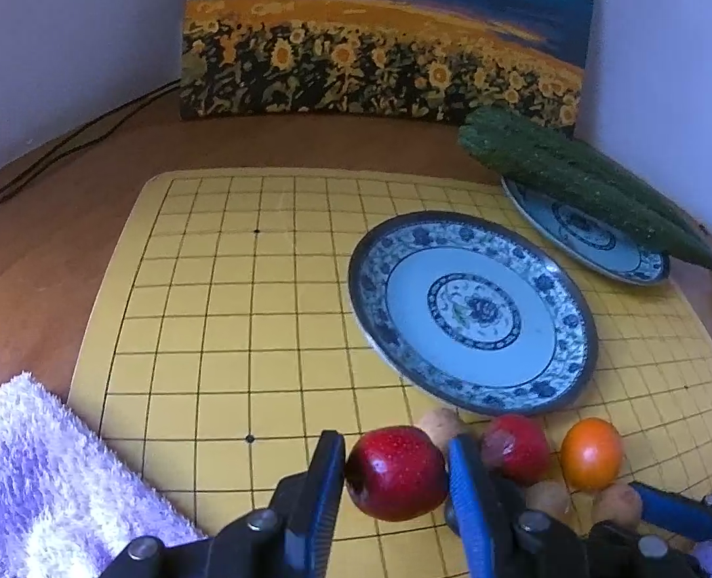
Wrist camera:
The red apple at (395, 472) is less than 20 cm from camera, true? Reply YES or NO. YES
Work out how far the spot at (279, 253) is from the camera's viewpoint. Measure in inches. 9.2 in
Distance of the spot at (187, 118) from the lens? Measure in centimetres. 36.3 cm
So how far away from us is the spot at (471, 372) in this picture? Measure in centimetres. 18.8 cm
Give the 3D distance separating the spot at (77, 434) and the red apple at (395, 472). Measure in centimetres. 12.7 cm
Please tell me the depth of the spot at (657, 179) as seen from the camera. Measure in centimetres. 47.6 cm
